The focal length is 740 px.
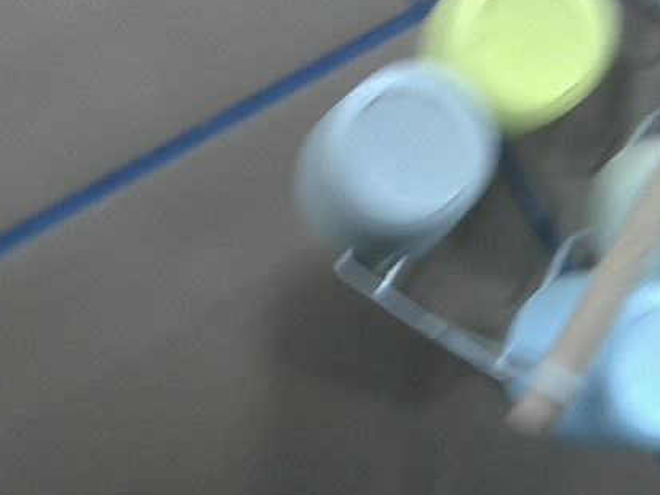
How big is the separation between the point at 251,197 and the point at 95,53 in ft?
0.36

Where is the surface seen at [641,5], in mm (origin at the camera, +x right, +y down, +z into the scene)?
(185, -144, 420)

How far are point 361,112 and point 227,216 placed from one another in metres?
0.18

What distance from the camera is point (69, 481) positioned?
0.40 metres

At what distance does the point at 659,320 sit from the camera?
239 millimetres

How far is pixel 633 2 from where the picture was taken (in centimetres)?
42.0

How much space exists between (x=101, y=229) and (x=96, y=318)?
0.05 metres

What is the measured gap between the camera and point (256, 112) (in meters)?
0.40

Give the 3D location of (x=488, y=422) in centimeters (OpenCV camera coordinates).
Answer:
(8.8, 9.8, 41.5)

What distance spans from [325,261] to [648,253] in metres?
0.21

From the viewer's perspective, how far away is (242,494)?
1.324 feet

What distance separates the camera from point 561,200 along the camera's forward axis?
41.8 cm

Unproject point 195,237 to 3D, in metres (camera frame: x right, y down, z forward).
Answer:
(-0.070, -0.006, 0.400)

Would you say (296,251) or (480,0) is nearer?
(480,0)

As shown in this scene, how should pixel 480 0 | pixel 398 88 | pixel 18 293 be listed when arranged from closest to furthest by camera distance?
pixel 398 88 < pixel 480 0 < pixel 18 293

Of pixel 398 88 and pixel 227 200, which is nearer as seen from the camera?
pixel 398 88

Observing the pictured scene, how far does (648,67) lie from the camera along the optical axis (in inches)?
16.60

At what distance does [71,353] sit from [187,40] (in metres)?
0.17

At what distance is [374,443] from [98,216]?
0.620 feet

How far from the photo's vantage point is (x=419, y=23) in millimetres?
408

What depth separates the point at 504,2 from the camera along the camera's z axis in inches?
10.37

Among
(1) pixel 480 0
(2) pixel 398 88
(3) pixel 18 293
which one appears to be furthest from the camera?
(3) pixel 18 293
